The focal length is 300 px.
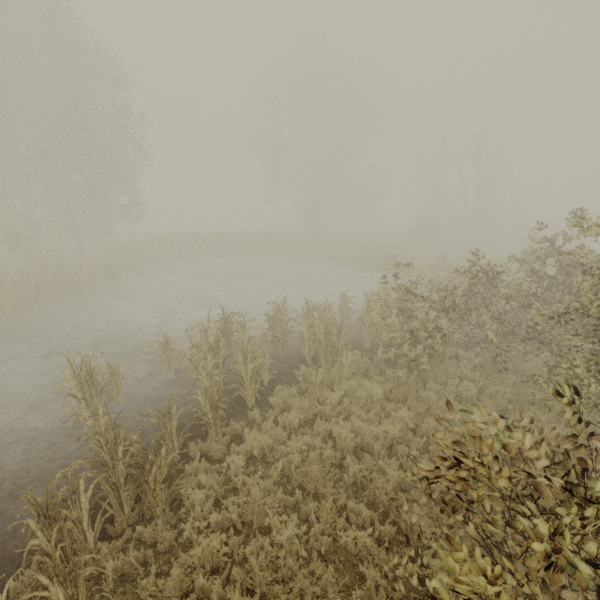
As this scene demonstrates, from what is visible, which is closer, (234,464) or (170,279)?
(234,464)

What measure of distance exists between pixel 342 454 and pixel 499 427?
3.96 metres

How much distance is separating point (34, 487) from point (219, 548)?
415 centimetres

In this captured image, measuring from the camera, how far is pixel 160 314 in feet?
45.2

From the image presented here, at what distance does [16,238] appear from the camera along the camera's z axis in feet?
54.2

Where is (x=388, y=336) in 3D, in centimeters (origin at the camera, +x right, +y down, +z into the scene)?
(244, 99, 827)

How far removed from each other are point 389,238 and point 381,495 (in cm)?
3030

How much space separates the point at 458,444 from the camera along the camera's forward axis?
3.17 m

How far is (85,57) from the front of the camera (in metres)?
17.2

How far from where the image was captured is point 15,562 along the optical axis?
4551 mm

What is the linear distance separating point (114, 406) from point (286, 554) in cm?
580

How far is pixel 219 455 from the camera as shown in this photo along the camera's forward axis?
20.0ft

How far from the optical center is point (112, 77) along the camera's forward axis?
18.5 meters

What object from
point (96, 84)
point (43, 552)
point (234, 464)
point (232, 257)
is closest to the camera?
point (43, 552)

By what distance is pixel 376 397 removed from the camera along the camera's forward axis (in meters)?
7.59

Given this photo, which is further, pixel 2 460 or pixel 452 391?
pixel 452 391

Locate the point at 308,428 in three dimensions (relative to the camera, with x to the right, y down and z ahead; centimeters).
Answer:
(21, 306, 712)

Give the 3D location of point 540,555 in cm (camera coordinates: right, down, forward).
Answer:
(218, 232, 272)

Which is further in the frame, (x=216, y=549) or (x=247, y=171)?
(x=247, y=171)

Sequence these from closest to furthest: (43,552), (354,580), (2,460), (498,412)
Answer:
(43,552)
(354,580)
(2,460)
(498,412)

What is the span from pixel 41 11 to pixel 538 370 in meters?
29.0

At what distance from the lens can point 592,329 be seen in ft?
16.0
